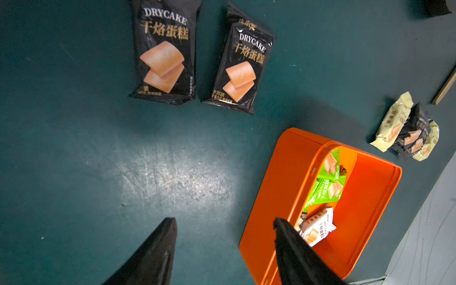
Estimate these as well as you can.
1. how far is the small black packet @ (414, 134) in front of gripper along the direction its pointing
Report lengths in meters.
0.190 meters
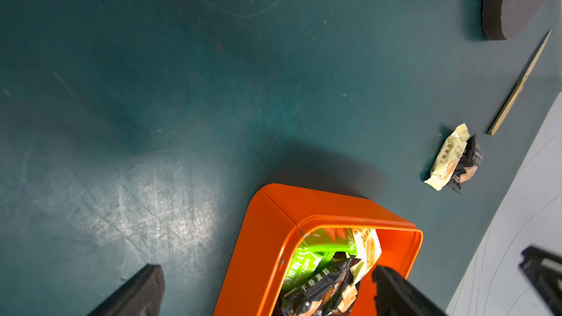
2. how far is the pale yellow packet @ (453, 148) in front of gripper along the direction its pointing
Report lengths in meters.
0.214 meters
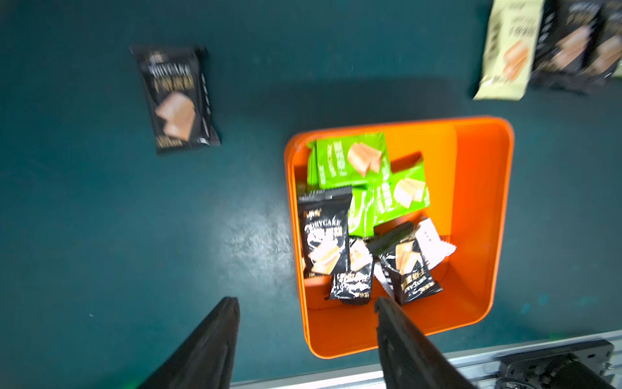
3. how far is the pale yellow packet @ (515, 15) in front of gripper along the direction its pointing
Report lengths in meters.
0.177 meters
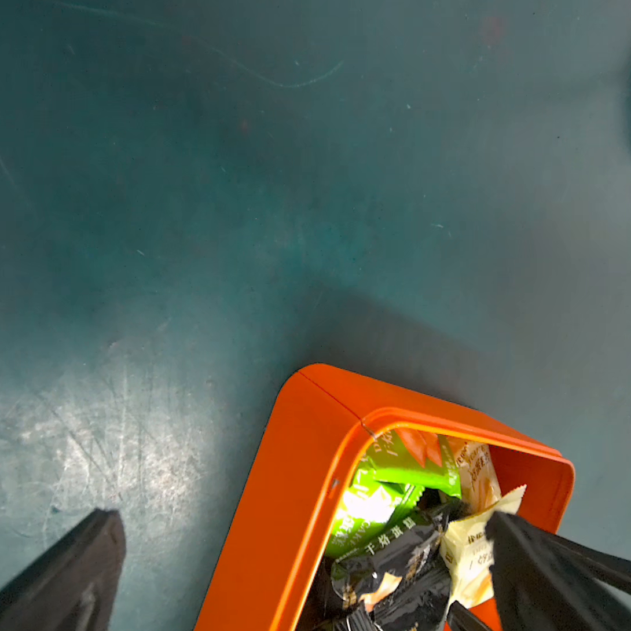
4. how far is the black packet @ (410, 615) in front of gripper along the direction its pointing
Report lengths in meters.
0.047 meters
